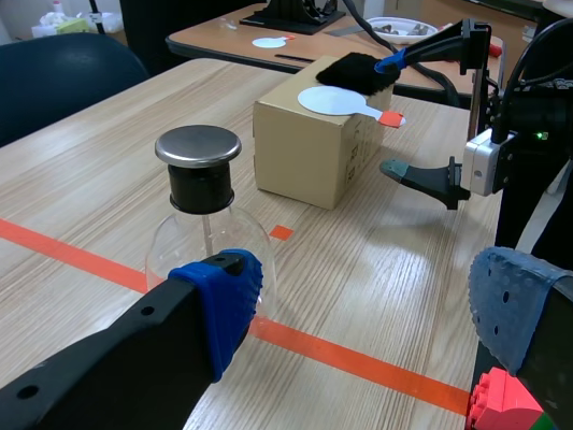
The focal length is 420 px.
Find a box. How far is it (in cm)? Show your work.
Location: (311, 155)
Endpoints: (273, 89), (344, 191)
Size in the image = √((344 − 273)² + (191 − 89)²) = 124 px
Physical size ≈ 12.9 cm
Distance from the camera = focal length × physical size ÷ size in the image = 420 × 12.9 ÷ 124 = 43.7 cm
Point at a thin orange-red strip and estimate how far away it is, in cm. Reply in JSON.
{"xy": [442, 395], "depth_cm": 30.6}
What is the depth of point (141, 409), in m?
0.08
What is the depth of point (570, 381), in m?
0.09
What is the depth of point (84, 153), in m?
0.53
